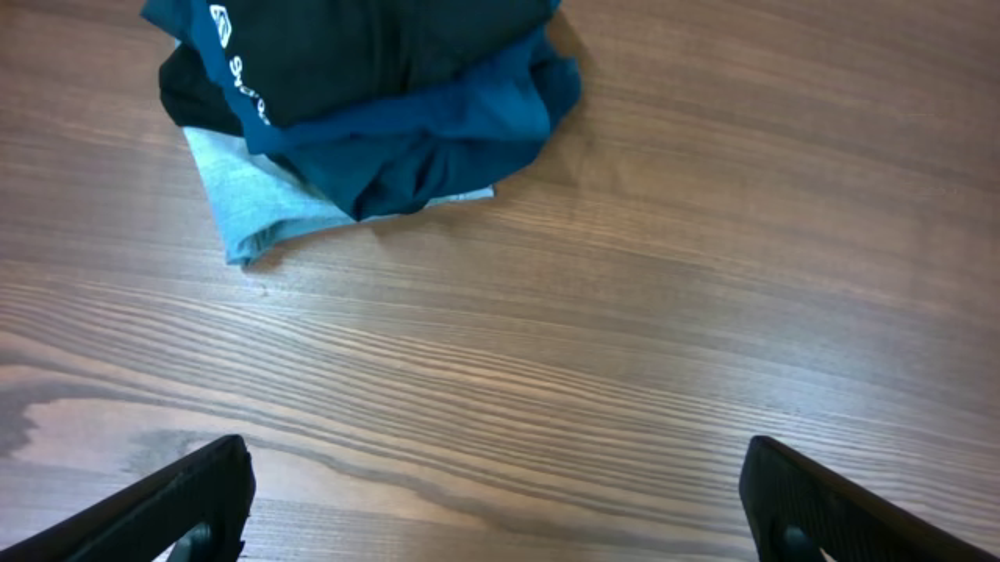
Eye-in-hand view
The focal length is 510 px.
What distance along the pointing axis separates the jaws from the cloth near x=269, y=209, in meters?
About 0.311 m, forward only.

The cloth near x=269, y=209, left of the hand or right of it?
From what I can see, left.

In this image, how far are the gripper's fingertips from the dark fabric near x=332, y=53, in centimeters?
Distance is 29.0 cm.

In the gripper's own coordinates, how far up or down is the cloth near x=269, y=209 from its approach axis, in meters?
Go 0.052 m down.

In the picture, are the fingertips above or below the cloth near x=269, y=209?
The fingertips appear below the cloth near x=269, y=209 in the picture.

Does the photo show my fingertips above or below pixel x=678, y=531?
In the photo, the fingertips are above pixel x=678, y=531.

